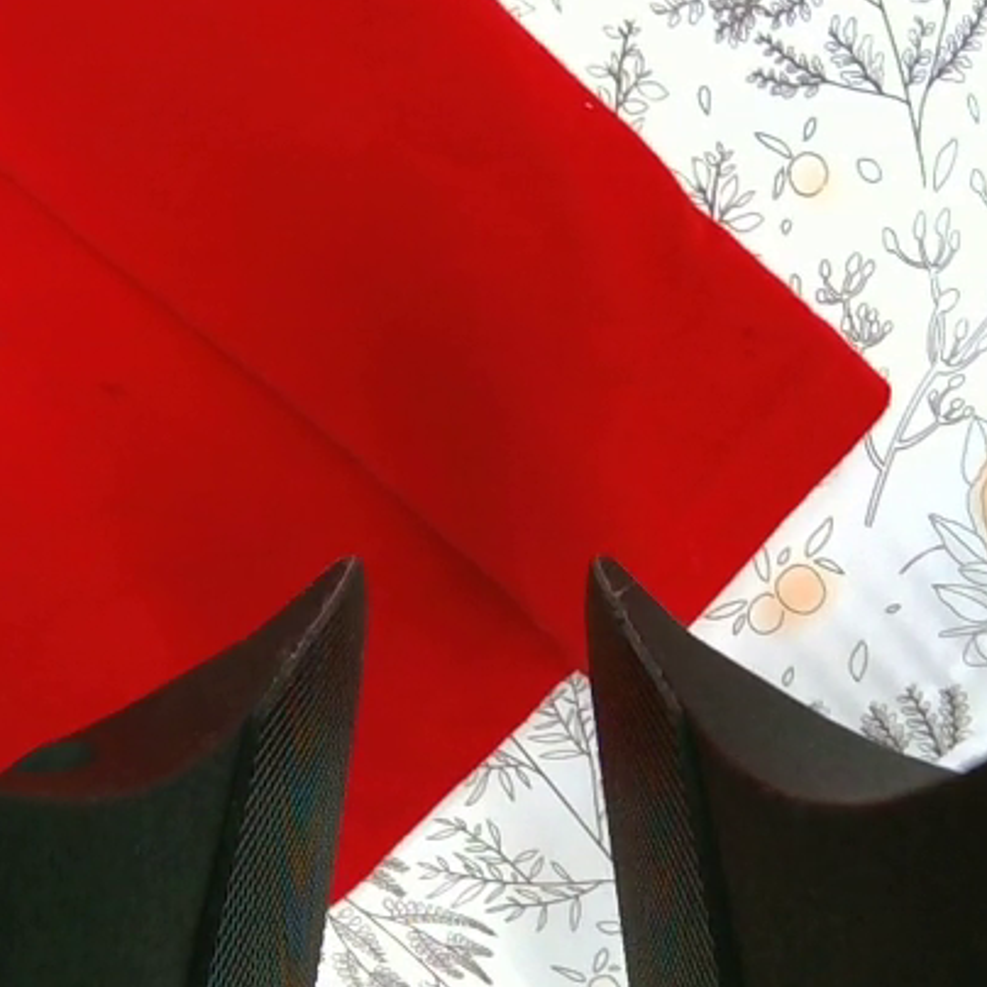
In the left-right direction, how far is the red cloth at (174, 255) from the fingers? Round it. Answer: left: 6 cm
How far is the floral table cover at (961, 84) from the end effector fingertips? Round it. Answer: roughly 16 cm
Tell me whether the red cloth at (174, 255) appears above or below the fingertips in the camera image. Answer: above
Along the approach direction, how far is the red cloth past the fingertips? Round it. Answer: roughly 7 cm
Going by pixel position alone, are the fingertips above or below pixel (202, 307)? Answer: below
